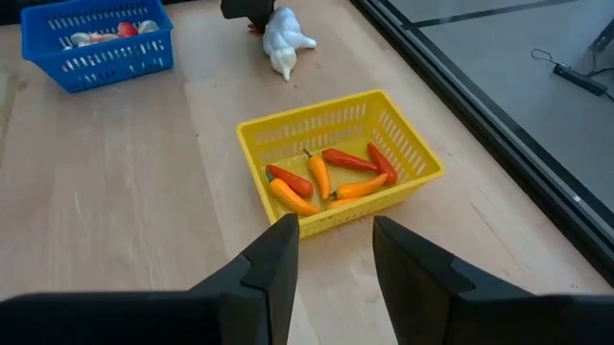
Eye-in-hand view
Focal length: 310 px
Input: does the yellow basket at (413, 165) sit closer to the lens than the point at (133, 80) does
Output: Yes.
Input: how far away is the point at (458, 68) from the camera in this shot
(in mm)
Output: 1831 mm.
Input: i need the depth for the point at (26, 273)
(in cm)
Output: 25 cm or so.
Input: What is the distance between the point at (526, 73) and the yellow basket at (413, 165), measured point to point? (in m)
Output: Estimated: 2.04 m.
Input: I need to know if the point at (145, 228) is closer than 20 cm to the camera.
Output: No.
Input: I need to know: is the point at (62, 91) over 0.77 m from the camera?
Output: No.
